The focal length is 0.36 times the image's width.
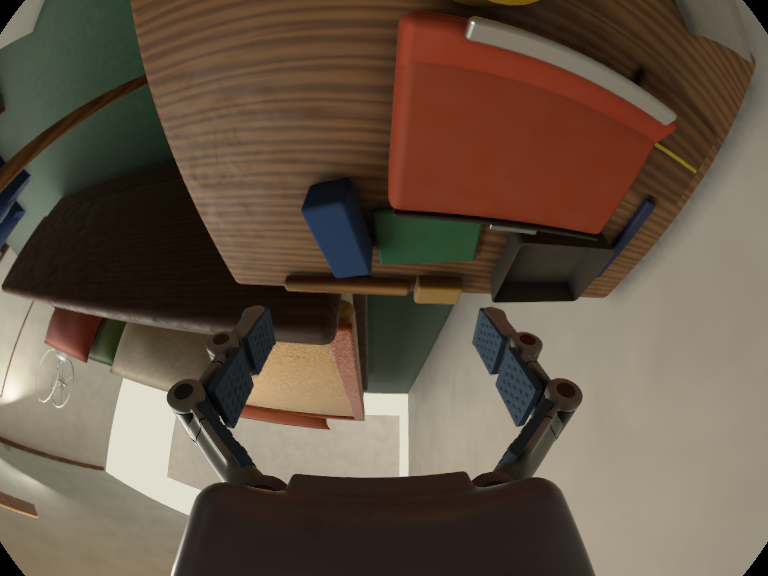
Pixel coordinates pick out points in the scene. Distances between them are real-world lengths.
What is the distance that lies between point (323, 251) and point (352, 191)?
0.275ft

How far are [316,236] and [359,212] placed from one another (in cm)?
6.3

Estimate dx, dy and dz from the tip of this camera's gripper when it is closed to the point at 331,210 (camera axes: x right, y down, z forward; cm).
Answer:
(-5.2, -10.3, 15.0)

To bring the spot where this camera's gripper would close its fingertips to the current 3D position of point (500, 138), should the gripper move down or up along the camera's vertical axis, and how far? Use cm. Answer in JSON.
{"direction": "up", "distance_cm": 13.7}

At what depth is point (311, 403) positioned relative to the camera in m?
2.367

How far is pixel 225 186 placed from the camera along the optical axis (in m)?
0.314

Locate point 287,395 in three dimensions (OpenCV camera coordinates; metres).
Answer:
(-0.822, 0.916, 2.147)

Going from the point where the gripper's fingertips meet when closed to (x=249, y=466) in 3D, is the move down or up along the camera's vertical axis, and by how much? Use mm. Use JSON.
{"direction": "down", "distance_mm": 31}

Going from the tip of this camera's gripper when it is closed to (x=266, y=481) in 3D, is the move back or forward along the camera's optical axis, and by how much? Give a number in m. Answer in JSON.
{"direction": "back", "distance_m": 0.088}

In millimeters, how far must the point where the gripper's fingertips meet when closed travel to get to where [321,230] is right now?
206

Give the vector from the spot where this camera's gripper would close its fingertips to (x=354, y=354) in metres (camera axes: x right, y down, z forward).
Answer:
(-0.122, 0.267, 1.028)

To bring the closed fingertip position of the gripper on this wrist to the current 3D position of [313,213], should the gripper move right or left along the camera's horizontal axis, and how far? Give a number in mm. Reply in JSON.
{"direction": "left", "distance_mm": 73}

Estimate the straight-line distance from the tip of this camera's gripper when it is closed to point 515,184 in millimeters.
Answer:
185

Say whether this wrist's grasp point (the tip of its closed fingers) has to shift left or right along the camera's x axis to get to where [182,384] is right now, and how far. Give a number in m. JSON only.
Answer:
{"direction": "left", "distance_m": 0.065}

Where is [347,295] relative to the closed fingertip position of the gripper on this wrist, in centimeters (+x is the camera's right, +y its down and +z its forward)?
(-15.1, 1.3, 103.7)

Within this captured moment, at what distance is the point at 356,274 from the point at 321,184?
0.433 ft

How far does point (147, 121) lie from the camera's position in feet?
2.581

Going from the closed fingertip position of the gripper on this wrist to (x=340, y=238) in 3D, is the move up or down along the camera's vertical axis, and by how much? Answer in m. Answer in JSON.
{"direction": "up", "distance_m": 0.078}

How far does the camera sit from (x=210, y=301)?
54.2cm

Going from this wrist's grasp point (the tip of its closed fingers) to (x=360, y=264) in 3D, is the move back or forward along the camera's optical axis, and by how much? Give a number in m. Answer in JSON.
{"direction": "forward", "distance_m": 0.225}
